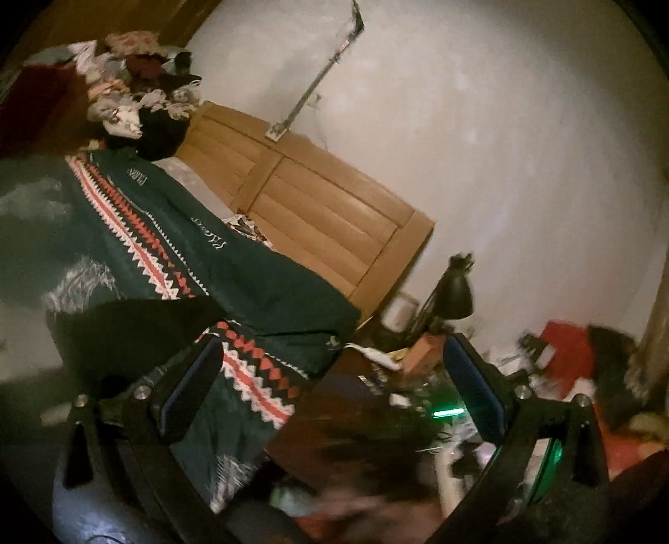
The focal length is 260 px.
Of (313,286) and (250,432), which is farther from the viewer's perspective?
(313,286)

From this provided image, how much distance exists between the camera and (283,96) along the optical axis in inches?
42.03

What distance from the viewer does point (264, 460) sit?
1.154 feet

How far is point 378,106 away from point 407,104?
0.129m

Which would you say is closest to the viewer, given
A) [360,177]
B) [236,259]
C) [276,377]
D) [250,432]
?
[250,432]

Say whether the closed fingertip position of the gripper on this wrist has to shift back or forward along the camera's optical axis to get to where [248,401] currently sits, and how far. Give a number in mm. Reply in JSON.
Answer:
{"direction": "forward", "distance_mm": 317}

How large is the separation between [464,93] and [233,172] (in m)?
1.146

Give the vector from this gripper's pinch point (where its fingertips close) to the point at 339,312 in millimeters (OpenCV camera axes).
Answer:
(24, 93, 586)

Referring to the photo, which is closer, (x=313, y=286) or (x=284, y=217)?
(x=313, y=286)

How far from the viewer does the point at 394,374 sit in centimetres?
70.3

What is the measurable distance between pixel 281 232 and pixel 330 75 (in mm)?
801

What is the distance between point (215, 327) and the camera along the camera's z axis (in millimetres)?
565

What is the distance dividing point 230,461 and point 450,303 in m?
0.658

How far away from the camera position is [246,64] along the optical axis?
1.104 m

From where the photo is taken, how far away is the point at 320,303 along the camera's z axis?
712 mm

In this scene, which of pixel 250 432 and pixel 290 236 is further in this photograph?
pixel 290 236

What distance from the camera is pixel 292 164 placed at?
3.466 feet

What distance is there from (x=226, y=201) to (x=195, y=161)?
0.370 metres

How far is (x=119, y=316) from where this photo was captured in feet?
1.321

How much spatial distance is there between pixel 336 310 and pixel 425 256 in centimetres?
49.4

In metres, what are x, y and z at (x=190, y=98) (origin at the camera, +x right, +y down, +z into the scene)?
(-0.865, -1.032, 1.153)

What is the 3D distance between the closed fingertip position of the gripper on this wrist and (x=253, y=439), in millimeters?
406

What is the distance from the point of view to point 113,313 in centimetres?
39.5

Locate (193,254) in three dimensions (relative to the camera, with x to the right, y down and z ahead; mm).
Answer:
(-399, -36, 669)

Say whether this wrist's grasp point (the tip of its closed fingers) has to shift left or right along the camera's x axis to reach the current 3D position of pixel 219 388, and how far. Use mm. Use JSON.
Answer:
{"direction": "left", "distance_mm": 219}

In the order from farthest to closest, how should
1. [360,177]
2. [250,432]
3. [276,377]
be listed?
1. [360,177]
2. [276,377]
3. [250,432]

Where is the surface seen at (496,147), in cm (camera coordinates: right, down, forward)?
(70.3, -50.7, 84.4)
